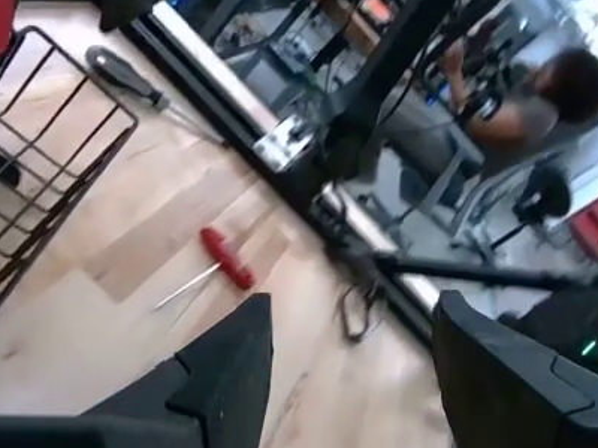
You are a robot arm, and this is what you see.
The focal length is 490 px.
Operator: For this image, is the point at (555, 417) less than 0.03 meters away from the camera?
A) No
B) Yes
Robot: A
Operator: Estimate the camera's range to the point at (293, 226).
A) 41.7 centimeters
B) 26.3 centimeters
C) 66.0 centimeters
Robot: C
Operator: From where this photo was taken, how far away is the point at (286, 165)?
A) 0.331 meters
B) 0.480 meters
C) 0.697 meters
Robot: C
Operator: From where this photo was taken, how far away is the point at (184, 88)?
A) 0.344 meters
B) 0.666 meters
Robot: B
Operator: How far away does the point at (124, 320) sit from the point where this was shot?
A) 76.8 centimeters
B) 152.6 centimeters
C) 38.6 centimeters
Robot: C
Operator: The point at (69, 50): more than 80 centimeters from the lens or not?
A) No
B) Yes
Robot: A
